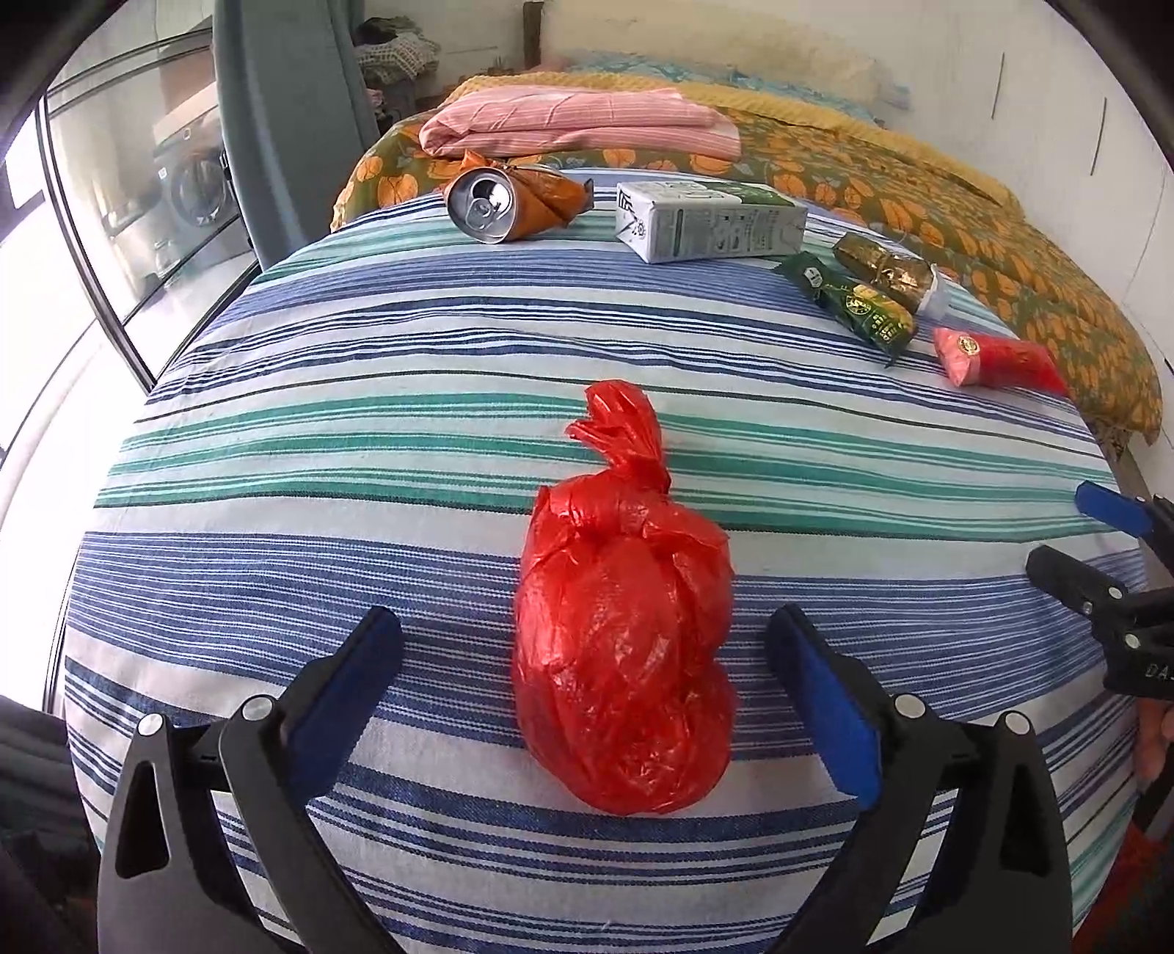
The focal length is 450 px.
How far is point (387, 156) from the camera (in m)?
0.35
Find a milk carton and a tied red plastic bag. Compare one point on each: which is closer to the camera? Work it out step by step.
Milk carton: pixel (705, 221), depth ≈ 21.2 cm
Tied red plastic bag: pixel (624, 646), depth ≈ 7.8 cm
Comparison: 7.8 < 21.2
Closer: tied red plastic bag
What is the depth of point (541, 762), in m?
0.08
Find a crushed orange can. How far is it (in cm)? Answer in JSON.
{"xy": [507, 202], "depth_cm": 22.2}
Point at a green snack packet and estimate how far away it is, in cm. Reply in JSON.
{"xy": [855, 305], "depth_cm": 18.6}
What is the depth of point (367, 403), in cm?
16.2
